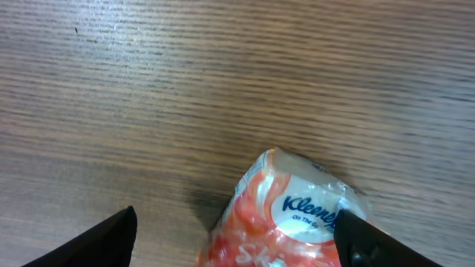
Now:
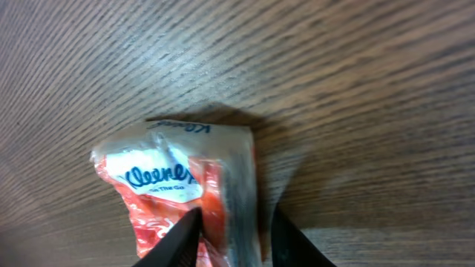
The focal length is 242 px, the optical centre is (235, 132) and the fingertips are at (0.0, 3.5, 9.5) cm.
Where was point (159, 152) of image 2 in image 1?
[336, 199]
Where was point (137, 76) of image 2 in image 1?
[324, 108]
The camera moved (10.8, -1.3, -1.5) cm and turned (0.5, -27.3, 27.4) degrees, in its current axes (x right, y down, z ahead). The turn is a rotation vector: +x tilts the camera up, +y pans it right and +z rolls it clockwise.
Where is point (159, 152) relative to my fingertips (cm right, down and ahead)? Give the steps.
Match in image 1: (336, 199)
Lens distortion: small
Corrected for the turn = (336, 199) rotated by (-0.5, 27.3, -27.4) degrees = (554, 117)
Disparity in x = 554 - 159 = 395 px
Pixels from centre = 554 - 235 = 319 px
Depth = (focal length * move right - pixels from centre * move ahead) / disparity = (242 * 10.8 - 319 * (-1.5)) / 395 = (2613.6 - (-478.5)) / 395 = 3092.1 / 395 = 7.8 cm
Right of the camera = (x - centre x) * depth / focal length = (159 - 235) * 7.8 / 242 = -2.4 cm
Down from the camera = (y - centre y) * depth / focal length = (152 - 132) * 7.8 / 242 = 0.6 cm
Offset = (right, down, depth) - fingertips = (-2.4, 0.6, 7.8) - (0.0, 3.5, 9.5) = (-2.4, -2.9, -1.7) cm
Between the fingers? no
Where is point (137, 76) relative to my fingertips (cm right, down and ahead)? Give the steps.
Match in image 1: (324, 108)
Lens distortion: small
Corrected for the turn = (324, 108) rotated by (-0.5, 27.3, -27.4) degrees = (459, 17)
Disparity in x = 459 - 137 = 322 px
Pixels from centre = 459 - 235 = 224 px
Depth = (focal length * move right - pixels from centre * move ahead) / disparity = (242 * 10.8 - 224 * (-1.5)) / 322 = (2613.6 - (-336)) / 322 = 2949.6 / 322 = 9.2 cm
Right of the camera = (x - centre x) * depth / focal length = (137 - 235) * 9.2 / 242 = -3.7 cm
Down from the camera = (y - centre y) * depth / focal length = (76 - 132) * 9.2 / 242 = -2.1 cm
Offset = (right, down, depth) - fingertips = (-3.7, -2.1, 9.2) - (0.0, 3.5, 9.5) = (-3.7, -5.6, -0.3) cm
Between the fingers? no
